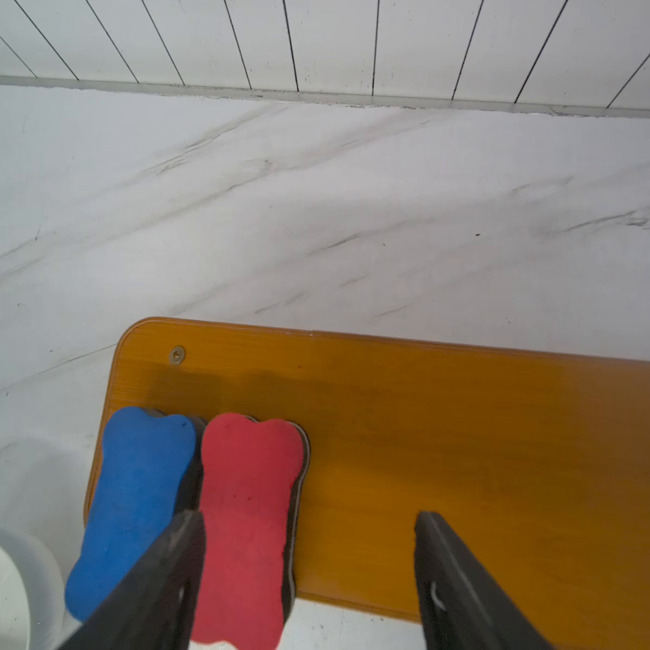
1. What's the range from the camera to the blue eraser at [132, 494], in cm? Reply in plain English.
The blue eraser at [132, 494] has a depth from the camera of 13.6 cm.
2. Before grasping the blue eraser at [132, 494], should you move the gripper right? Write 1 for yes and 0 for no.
0
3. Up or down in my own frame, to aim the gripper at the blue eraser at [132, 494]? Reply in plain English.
For pointing at the blue eraser at [132, 494], the required vertical shift in the gripper's own frame is down.
